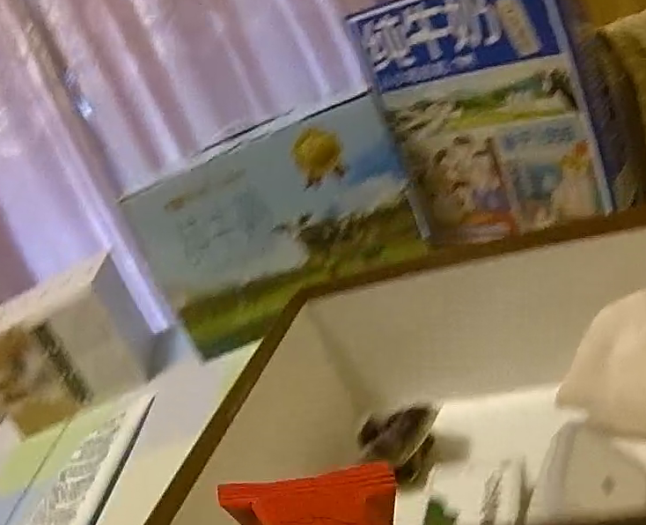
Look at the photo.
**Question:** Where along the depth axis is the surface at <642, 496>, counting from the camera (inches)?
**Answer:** 11.2 inches.

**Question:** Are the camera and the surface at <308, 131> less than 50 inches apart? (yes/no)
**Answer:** Yes.

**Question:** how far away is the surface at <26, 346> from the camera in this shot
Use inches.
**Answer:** 26.7 inches.

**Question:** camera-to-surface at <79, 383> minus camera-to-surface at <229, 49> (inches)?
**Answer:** -32.3 inches.

